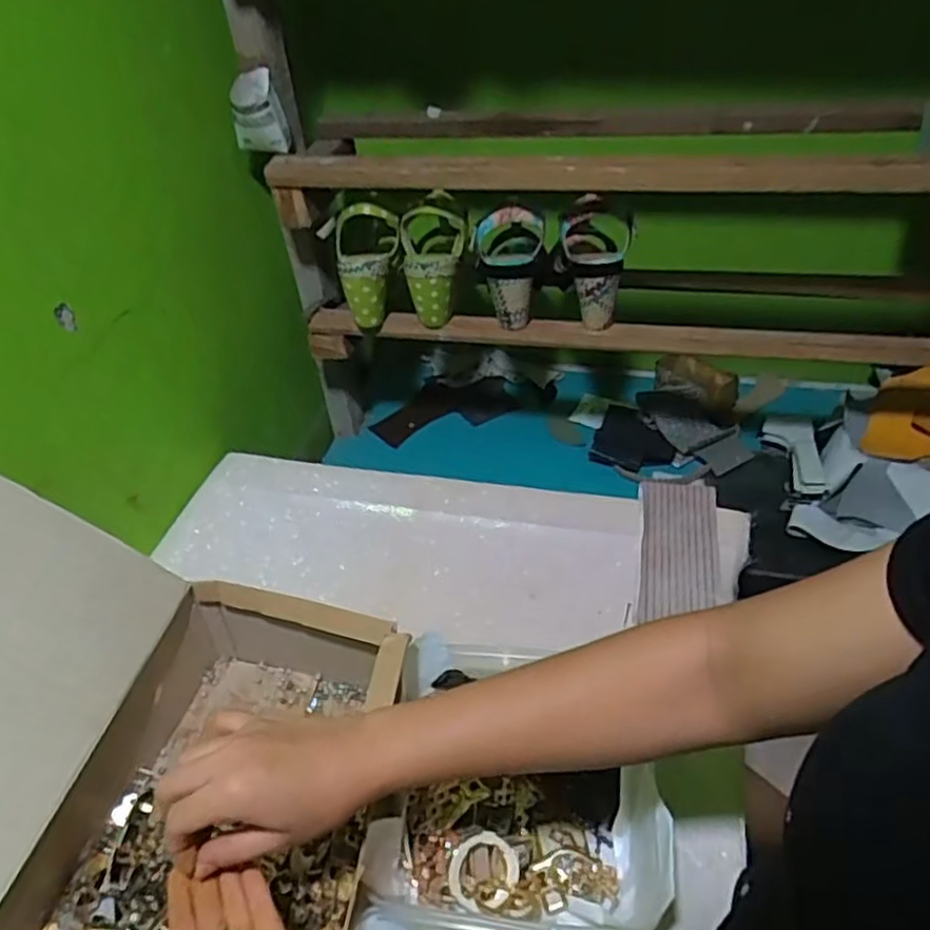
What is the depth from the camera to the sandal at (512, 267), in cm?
83.0
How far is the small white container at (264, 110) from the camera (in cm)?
79.1
